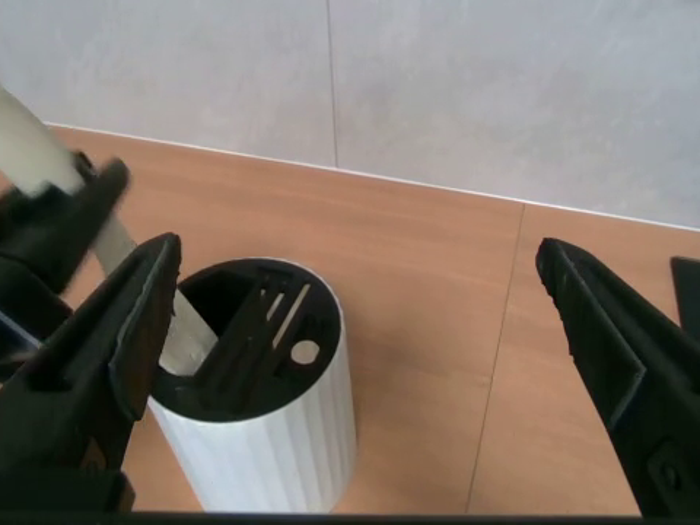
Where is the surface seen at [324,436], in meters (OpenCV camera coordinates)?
(-0.019, 0.127, 0.348)

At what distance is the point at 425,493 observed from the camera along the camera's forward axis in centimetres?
45.4

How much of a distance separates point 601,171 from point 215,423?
0.627 meters

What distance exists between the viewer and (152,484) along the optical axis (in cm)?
45.3

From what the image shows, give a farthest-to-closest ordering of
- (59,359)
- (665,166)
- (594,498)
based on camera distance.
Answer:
(665,166)
(594,498)
(59,359)

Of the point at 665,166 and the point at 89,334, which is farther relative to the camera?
the point at 665,166

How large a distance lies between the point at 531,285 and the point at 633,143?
0.747 feet

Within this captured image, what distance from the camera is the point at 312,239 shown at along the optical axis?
756 mm

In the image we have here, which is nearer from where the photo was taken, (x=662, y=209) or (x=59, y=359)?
(x=59, y=359)

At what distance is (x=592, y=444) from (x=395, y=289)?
293 mm

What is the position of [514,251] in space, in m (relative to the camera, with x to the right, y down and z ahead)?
(0.233, -0.015, 0.695)

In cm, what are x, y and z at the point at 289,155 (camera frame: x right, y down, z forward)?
(-11.2, -19.5, 86.9)

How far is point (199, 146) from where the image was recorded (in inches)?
36.79

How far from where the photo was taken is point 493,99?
67.0 cm

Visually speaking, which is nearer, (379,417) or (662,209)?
(379,417)

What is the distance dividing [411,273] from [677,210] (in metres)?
0.376

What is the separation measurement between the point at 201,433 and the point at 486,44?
1.902 feet

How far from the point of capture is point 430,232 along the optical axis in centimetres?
73.6

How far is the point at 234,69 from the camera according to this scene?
31.18 inches

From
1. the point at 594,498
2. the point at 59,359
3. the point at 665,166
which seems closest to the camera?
the point at 59,359

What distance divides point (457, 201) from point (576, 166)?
17.5 centimetres

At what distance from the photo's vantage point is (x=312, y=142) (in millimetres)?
830

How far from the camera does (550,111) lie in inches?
25.73
